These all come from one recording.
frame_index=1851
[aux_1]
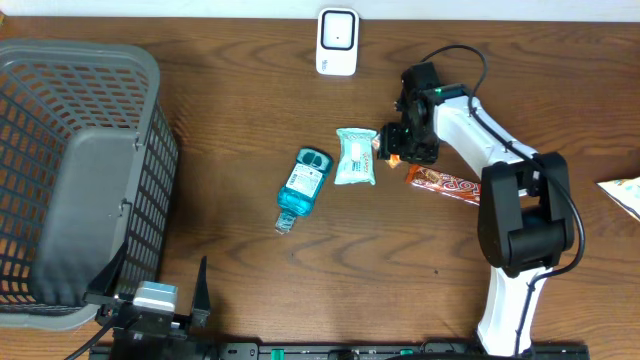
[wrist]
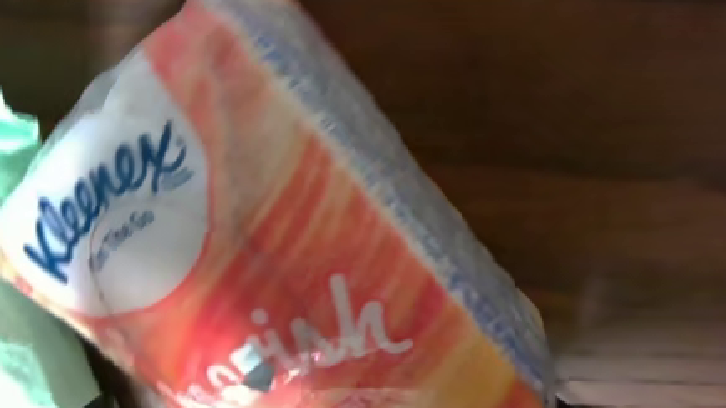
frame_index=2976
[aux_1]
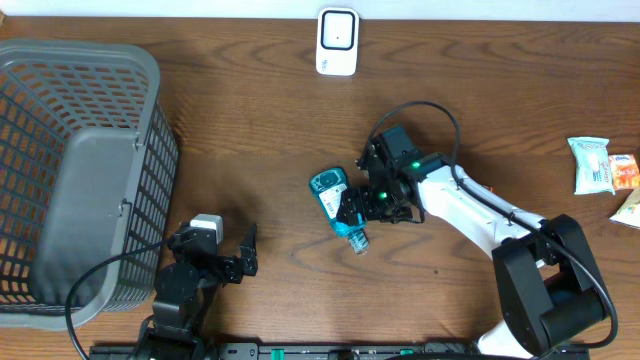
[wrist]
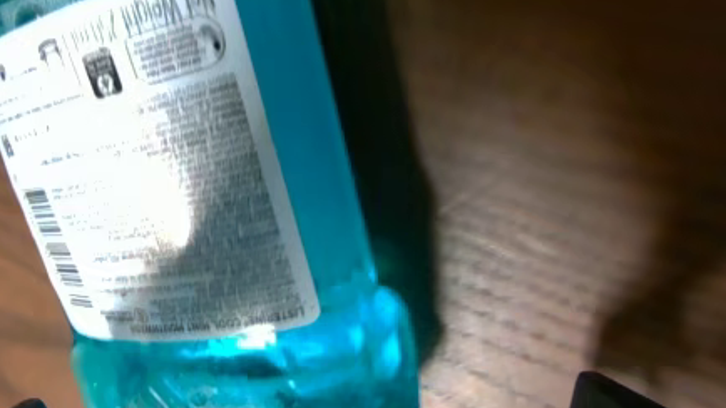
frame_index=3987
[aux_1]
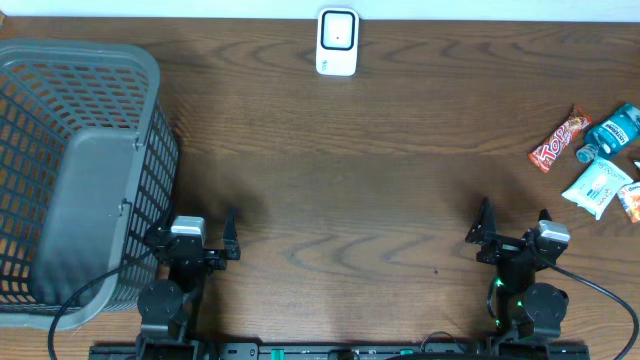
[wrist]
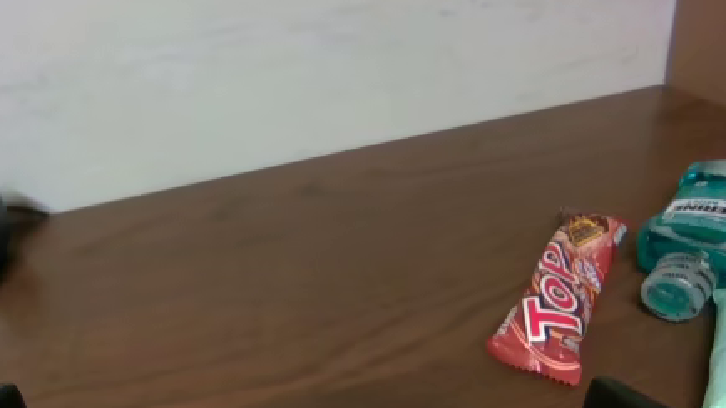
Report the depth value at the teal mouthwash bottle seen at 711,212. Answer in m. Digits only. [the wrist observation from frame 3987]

0.369

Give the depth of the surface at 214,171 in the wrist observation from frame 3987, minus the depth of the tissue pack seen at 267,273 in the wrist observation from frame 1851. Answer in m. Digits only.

0.538

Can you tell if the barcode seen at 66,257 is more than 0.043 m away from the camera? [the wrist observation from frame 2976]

yep

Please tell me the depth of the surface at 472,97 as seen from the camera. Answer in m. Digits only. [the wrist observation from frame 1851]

0.084

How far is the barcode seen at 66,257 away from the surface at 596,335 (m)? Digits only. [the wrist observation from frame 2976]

0.096

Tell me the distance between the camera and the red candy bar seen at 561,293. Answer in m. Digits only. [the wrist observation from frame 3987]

0.339

